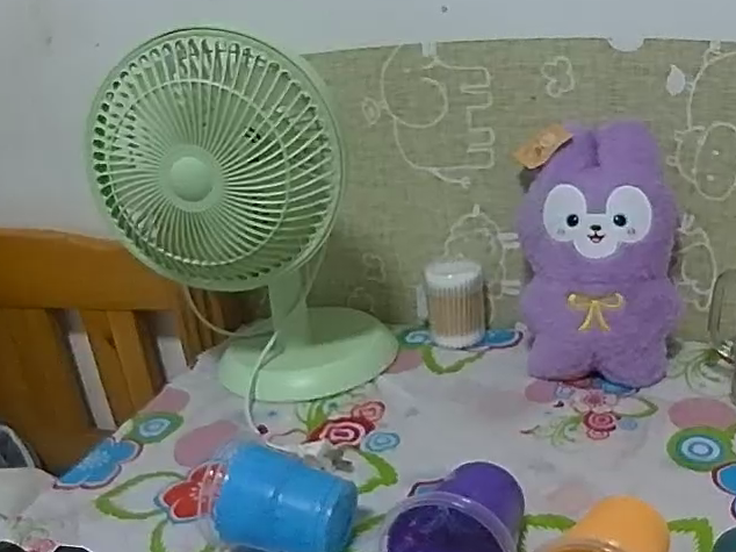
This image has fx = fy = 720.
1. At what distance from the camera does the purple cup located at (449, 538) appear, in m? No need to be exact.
about 0.42 metres
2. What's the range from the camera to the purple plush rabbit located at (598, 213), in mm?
about 565 millimetres
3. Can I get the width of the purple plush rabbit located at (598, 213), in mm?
about 122 millimetres
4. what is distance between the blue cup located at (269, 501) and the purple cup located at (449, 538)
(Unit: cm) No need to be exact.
about 11 centimetres
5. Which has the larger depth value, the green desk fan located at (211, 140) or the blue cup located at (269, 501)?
the green desk fan
